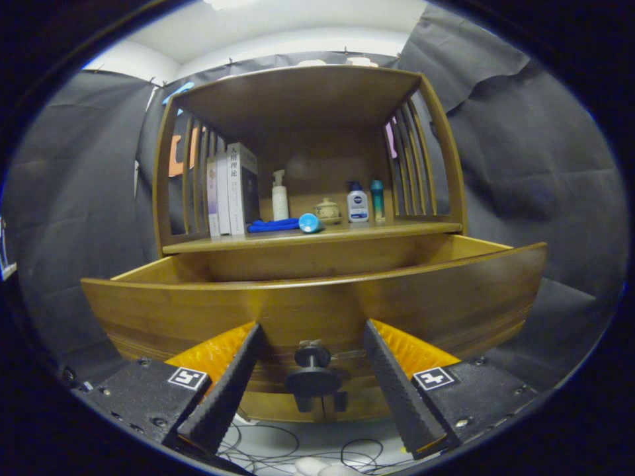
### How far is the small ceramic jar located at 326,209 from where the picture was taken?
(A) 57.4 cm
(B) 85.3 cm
(A)

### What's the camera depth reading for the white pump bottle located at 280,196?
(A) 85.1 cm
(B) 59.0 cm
(B)

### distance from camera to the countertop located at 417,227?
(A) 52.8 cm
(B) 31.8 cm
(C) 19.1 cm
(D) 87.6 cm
(B)

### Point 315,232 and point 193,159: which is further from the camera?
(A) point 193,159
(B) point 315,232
(A)

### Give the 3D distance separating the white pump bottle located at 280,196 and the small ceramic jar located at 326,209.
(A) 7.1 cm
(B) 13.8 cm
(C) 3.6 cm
(B)

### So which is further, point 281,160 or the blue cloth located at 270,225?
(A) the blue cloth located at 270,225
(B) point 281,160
(B)

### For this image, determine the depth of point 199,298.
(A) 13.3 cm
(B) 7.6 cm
(A)

